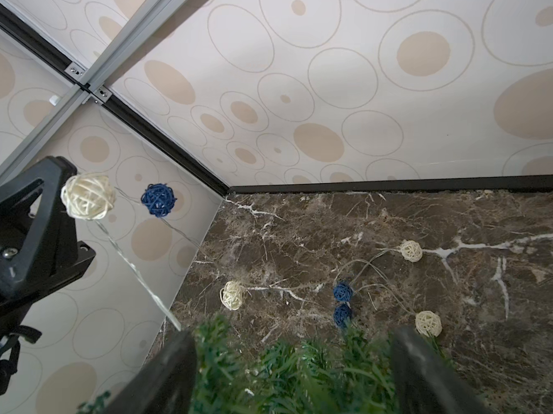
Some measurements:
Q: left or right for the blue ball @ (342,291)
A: Right
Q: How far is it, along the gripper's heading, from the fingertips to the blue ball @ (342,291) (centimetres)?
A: 27.0 centimetres
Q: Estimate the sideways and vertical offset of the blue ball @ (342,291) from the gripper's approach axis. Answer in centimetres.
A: Right by 7.8 centimetres; down by 26.0 centimetres
